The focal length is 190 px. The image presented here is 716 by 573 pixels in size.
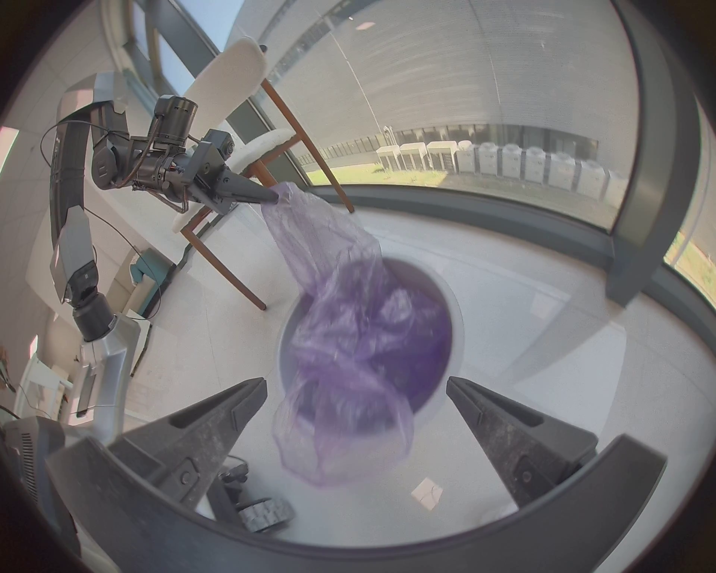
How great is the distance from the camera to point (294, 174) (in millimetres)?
1076

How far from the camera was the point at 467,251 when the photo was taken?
457 mm

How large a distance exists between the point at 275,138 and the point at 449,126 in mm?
448

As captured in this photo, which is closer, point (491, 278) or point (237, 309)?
point (491, 278)

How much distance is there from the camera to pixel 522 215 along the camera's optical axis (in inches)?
14.91

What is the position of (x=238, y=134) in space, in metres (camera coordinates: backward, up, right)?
(-0.777, 0.829, -0.648)

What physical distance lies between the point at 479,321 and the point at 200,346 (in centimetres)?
115.2

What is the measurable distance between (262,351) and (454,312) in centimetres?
59.0

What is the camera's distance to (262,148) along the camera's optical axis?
0.957 feet

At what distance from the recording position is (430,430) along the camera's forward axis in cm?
28.8

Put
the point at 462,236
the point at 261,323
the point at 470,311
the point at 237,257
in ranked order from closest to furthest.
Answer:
the point at 470,311 < the point at 462,236 < the point at 261,323 < the point at 237,257

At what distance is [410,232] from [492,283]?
0.960 ft

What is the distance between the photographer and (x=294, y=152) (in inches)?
39.80

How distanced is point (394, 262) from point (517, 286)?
326mm

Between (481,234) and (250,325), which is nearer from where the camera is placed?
(481,234)

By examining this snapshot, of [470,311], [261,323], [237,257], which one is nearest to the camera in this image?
[470,311]

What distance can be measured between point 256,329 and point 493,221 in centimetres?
82.2

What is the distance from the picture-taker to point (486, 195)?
462 mm

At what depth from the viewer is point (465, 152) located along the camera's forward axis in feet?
1.409

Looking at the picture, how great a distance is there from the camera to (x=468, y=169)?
1.510 feet

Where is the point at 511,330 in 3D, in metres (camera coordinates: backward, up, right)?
(-0.315, -0.086, 0.305)

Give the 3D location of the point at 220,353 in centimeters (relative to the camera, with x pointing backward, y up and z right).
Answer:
(-66.9, -27.1, -55.9)

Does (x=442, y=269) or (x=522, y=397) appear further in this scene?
(x=442, y=269)
